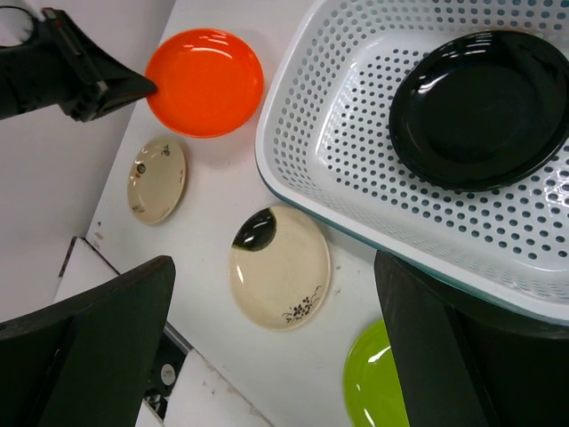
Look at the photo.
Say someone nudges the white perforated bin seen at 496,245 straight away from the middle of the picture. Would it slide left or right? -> right
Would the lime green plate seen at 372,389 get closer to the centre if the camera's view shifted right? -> yes
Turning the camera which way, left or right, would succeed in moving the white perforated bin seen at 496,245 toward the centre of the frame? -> right
